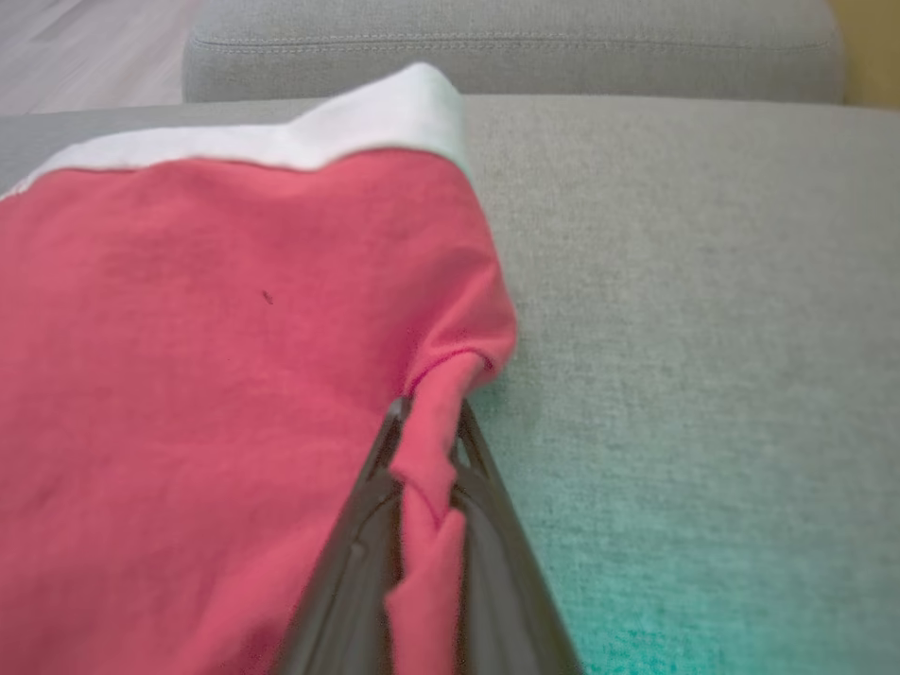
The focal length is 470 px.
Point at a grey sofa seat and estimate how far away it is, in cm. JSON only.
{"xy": [659, 44], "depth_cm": 33.5}
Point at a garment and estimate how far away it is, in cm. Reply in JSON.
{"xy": [108, 388], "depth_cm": 9.9}
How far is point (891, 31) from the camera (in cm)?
32.9
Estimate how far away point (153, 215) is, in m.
0.12
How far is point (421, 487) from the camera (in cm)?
7.5
